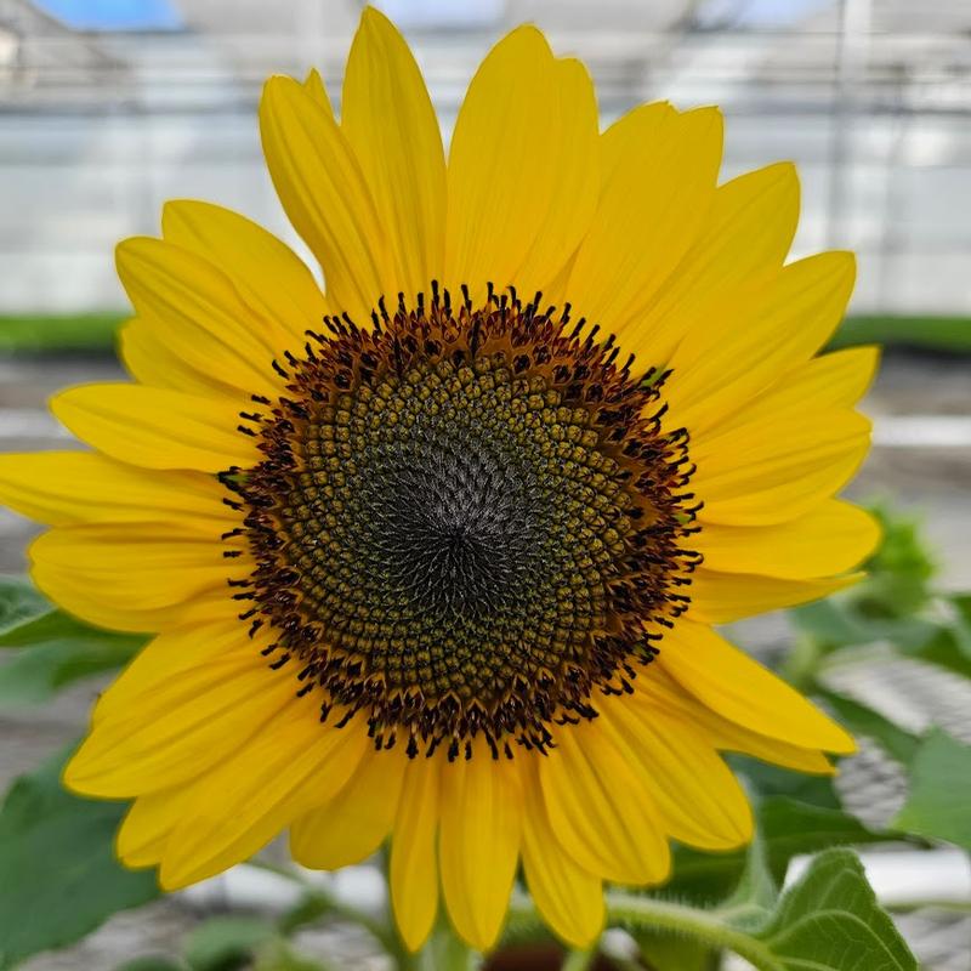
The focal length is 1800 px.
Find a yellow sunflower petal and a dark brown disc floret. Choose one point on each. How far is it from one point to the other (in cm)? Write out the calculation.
Yellow sunflower petal: pixel (397, 148), depth ≈ 27.6 cm
Dark brown disc floret: pixel (463, 520), depth ≈ 28.2 cm
Gap in the image plane ≈ 5.8 cm
Depth gap = 28.2 - 27.6 = 0.6 cm
Straight-line distance = sqrt(gap in the image plane^2 + depth gap^2) = sqrt(5.8^2 + 0.6^2) = 5.8 cm
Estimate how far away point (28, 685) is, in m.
0.336
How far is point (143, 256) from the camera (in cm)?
27.1
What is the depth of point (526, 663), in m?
0.285
